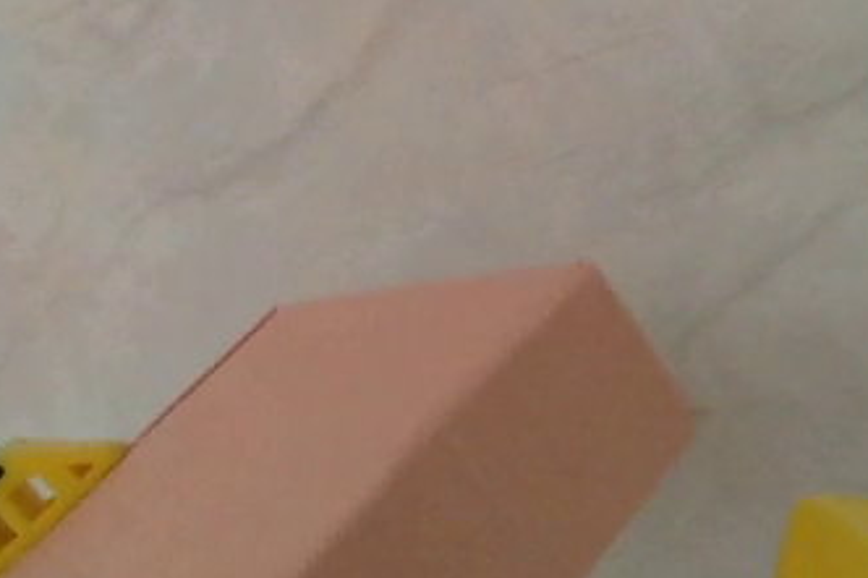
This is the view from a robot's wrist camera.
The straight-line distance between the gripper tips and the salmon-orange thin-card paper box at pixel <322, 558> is 7 cm.
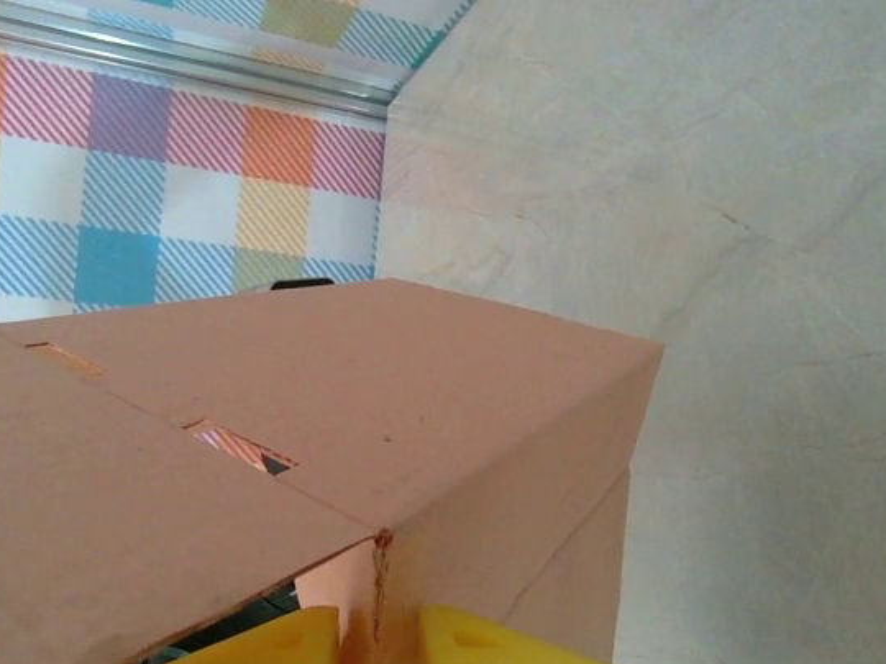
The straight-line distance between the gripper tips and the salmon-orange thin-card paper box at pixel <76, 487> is 5 cm.
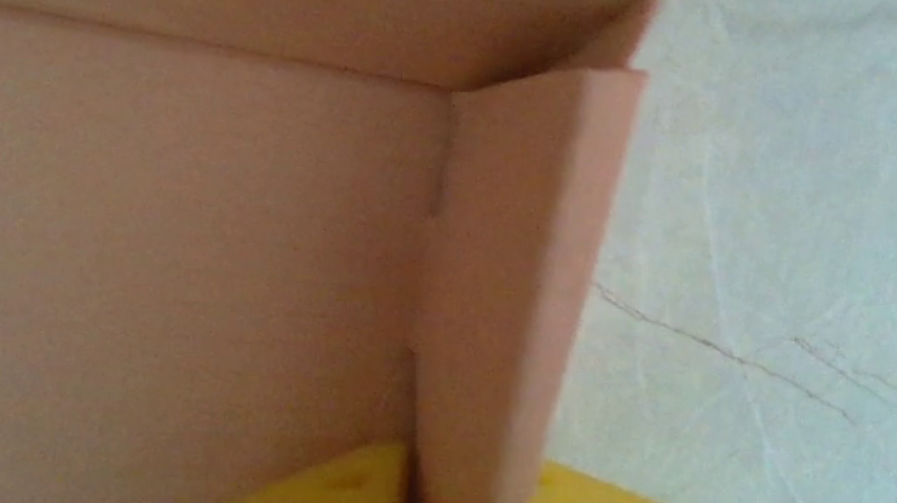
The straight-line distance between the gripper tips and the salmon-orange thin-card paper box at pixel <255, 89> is 6 cm.
